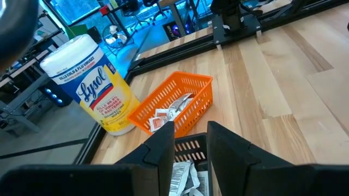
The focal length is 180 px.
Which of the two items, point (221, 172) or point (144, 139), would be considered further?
point (144, 139)

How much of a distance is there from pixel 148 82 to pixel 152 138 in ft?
1.618

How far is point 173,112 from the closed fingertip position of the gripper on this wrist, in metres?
0.259

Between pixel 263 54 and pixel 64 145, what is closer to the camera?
pixel 263 54

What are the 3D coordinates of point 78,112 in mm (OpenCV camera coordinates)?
(-1550, 212, 2796)

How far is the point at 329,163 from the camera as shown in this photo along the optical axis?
0.208m

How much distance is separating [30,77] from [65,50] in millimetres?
3648

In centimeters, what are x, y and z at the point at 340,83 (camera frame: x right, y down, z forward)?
(26.0, -2.5, 27.4)

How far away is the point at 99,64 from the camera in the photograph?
1.117 ft

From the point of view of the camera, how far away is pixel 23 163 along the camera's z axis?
92.29 inches

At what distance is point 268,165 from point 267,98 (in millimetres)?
293

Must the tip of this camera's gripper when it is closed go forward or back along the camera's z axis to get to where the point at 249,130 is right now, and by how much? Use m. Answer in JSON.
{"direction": "forward", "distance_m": 0.176}

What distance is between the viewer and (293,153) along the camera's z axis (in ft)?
0.763

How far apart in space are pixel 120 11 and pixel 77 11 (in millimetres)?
1088

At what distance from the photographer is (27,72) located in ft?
10.112

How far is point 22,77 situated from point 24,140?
1.079 metres

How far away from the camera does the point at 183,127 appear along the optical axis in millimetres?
318

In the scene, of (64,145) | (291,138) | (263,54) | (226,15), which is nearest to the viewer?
(291,138)

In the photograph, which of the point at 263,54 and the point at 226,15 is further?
the point at 226,15

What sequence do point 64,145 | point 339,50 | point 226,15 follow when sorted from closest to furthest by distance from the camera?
1. point 339,50
2. point 226,15
3. point 64,145

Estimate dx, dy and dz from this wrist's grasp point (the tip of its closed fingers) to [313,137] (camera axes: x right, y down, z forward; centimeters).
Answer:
(17.6, 3.2, 12.6)

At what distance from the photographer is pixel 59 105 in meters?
3.284

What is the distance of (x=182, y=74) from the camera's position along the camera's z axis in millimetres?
393

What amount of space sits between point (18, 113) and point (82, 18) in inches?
106.36

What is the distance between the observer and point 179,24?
1847 mm

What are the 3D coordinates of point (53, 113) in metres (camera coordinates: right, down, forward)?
(-2.274, 0.267, 3.251)

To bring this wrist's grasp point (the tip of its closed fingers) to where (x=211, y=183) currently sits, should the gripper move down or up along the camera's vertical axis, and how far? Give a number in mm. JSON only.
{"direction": "down", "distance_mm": 90}
